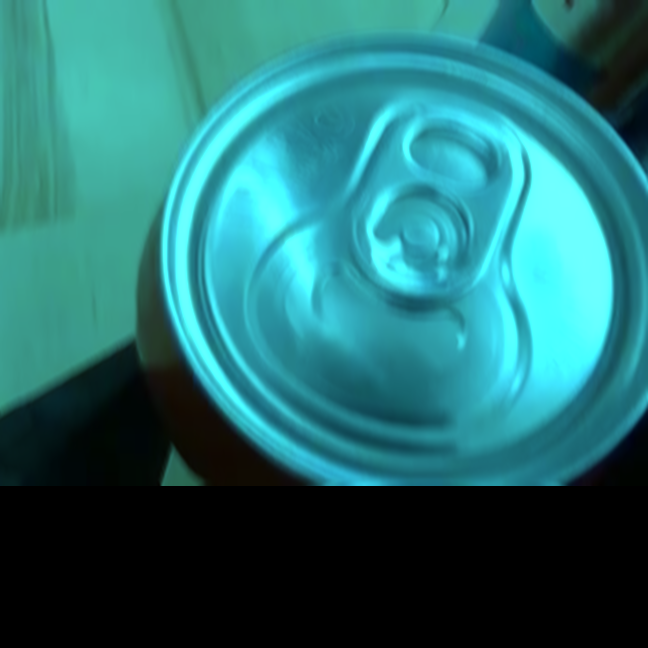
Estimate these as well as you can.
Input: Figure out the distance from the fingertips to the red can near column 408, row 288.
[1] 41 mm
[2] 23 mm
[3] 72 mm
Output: [1] 41 mm
